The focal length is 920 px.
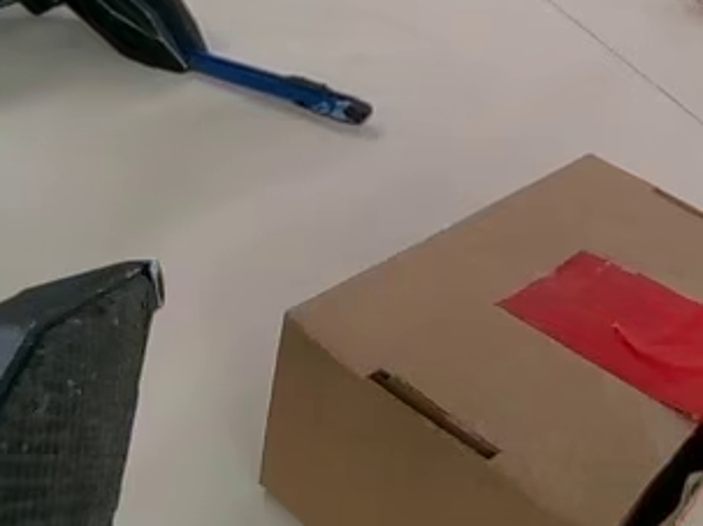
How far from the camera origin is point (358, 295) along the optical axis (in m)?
0.22

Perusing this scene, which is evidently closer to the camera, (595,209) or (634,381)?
(634,381)

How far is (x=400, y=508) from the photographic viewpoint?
20.6 centimetres

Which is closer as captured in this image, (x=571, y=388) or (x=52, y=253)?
(x=571, y=388)

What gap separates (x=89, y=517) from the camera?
8.4 centimetres

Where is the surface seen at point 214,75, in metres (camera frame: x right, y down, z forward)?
(-0.064, -0.089, 0.440)

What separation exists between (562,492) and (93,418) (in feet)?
0.38

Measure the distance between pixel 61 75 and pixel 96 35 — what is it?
0.05m

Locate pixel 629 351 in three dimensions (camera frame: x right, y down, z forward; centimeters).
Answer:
(6.6, 2.1, 21.4)

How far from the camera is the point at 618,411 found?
195 millimetres

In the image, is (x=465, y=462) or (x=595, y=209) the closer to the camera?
(x=465, y=462)

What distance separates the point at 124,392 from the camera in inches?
3.73

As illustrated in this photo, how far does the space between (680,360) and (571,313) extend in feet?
0.09

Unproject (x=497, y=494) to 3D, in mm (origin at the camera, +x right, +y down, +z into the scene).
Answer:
(29, 46, 183)

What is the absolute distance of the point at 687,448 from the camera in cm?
18.9

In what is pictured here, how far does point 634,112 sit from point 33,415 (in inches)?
18.47

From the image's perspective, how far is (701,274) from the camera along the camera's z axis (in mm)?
248

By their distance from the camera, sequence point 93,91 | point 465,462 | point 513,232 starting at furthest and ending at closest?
1. point 93,91
2. point 513,232
3. point 465,462

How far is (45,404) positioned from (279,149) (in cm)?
33.1

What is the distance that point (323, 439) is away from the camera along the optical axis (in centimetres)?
21.6

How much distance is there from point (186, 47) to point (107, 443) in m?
0.37

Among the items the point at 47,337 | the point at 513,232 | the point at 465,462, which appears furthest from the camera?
the point at 513,232

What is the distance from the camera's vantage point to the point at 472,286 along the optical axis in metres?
0.23
